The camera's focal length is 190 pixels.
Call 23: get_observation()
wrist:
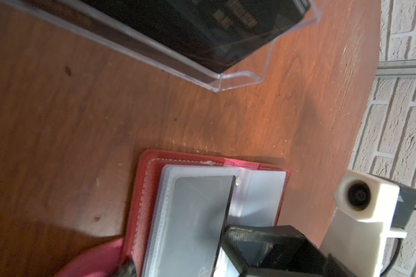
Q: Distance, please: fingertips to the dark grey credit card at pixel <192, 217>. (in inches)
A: Approx. 1.4 inches
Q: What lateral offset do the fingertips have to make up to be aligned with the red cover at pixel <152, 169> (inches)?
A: 1.5 inches to the left
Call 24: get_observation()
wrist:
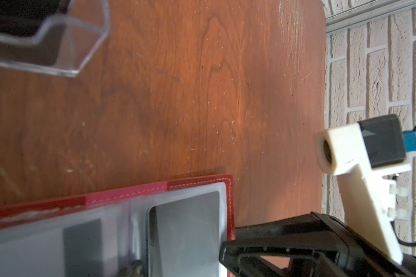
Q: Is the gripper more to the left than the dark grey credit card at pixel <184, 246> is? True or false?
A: False
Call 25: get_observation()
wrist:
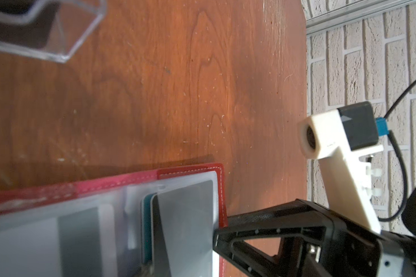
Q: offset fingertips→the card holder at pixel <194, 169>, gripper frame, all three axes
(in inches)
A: 0.9 inches to the left, 0.9 inches up, 2.1 inches forward
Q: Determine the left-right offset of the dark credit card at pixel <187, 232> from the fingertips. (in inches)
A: 1.0 inches to the left
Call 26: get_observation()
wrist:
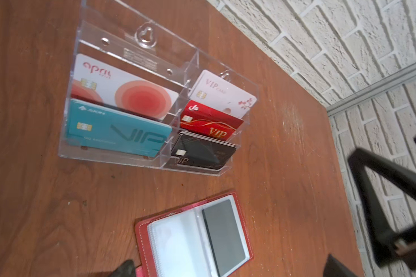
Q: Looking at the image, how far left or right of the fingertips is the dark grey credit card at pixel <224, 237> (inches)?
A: 0.2 inches to the left
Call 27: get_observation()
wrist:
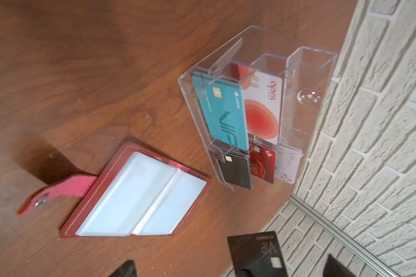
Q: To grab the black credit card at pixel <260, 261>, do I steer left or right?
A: Right
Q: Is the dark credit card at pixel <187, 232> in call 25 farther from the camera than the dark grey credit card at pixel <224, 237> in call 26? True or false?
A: False
